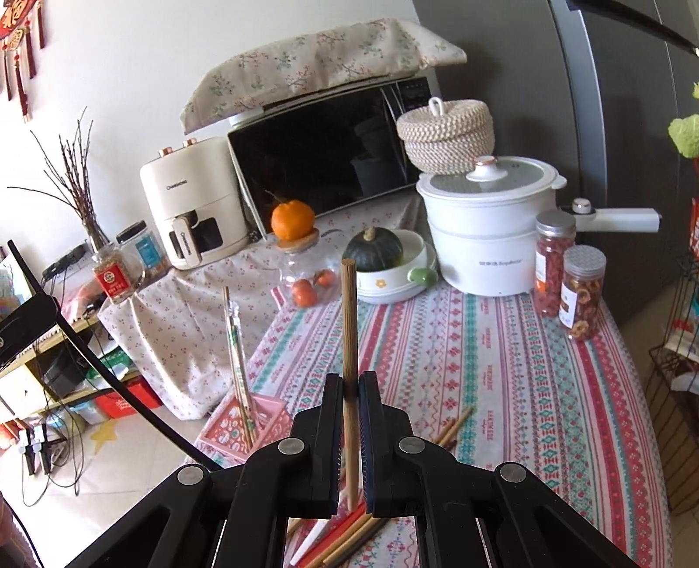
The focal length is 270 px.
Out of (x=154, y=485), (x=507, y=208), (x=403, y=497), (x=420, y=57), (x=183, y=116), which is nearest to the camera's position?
(x=403, y=497)

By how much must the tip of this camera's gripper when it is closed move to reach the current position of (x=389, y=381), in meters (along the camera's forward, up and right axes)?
(0.297, -0.083, 0.050)

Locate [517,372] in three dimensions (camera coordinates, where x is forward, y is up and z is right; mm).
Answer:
(368, -101, 215)

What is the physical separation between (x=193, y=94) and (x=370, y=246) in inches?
17.94

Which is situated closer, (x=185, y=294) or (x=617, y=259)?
(x=617, y=259)

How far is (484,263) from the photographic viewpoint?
454 mm

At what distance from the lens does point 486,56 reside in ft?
1.916

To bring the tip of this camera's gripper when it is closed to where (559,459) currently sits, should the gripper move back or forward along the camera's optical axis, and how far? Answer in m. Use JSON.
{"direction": "forward", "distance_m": 0.122}

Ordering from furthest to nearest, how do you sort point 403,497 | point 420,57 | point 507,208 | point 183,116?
point 420,57, point 183,116, point 507,208, point 403,497

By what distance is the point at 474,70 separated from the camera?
2.156 feet

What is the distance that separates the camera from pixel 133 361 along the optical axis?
765 mm

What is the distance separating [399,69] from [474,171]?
299mm

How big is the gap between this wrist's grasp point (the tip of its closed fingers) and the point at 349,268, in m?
0.047

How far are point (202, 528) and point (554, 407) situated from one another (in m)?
0.378

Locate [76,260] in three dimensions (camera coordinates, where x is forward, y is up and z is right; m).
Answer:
(0.833, 0.119, -0.981)

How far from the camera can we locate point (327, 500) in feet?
0.203

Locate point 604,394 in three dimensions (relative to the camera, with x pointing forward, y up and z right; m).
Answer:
(0.284, -0.121, 0.304)

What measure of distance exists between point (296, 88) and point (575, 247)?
563mm

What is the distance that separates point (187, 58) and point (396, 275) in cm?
91.0

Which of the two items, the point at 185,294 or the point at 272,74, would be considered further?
the point at 185,294

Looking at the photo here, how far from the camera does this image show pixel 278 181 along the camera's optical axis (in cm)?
64.5

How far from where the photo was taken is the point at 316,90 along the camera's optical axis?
55.9 cm

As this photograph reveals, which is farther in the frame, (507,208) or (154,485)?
(154,485)

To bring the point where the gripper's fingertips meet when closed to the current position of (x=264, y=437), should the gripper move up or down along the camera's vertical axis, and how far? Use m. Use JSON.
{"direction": "down", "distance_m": 0.099}

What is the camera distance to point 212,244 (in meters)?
0.726

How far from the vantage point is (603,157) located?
1.385 feet

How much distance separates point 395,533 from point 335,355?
292mm
